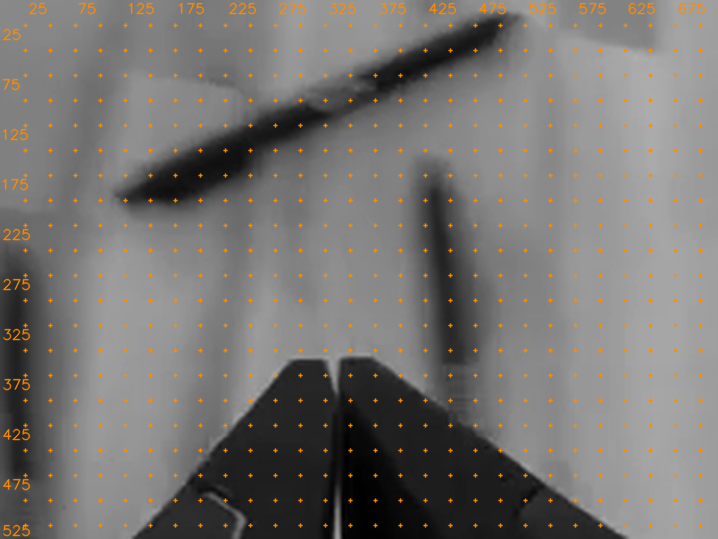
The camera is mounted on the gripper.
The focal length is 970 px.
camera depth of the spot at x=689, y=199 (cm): 32.6
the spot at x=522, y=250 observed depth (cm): 30.3
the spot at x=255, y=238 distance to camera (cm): 27.9
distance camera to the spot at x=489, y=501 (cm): 7.3
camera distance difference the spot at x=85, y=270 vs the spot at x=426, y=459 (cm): 18.2
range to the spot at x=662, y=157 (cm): 32.8
